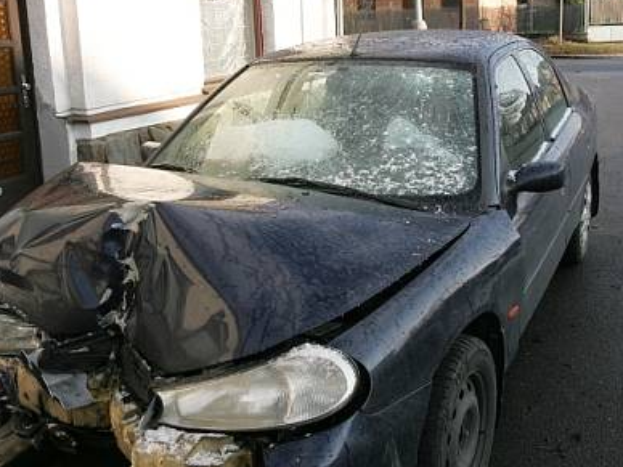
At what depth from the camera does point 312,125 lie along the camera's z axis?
3764 mm

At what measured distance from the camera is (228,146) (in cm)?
385

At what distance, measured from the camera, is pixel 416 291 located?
107 inches

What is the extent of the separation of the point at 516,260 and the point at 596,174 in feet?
10.5

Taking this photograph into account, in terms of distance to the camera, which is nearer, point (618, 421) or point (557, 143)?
point (618, 421)

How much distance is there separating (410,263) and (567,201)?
2.28m

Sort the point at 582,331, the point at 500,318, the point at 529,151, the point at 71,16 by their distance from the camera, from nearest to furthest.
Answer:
1. the point at 500,318
2. the point at 529,151
3. the point at 582,331
4. the point at 71,16

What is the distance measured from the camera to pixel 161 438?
236 cm

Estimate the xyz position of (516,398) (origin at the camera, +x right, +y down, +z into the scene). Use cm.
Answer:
(96, 78, 403)

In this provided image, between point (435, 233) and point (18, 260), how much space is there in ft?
4.70

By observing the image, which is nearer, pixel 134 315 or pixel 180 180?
pixel 134 315

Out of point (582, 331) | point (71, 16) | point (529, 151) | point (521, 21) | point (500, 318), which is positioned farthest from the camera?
point (521, 21)

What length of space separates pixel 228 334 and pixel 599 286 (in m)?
3.76

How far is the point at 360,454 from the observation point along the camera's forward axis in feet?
7.83

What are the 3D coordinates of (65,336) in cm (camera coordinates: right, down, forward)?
(-77, 32, 265)

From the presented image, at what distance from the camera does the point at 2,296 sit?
281 centimetres

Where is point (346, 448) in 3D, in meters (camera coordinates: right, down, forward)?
(0.09, 0.59, 2.35)

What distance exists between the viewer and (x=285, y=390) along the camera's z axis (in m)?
2.31

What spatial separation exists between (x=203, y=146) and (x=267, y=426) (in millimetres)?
1945

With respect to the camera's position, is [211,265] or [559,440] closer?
[211,265]

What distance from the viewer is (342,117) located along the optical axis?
3757mm

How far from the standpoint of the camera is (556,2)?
4410cm

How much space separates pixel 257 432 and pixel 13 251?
111 cm
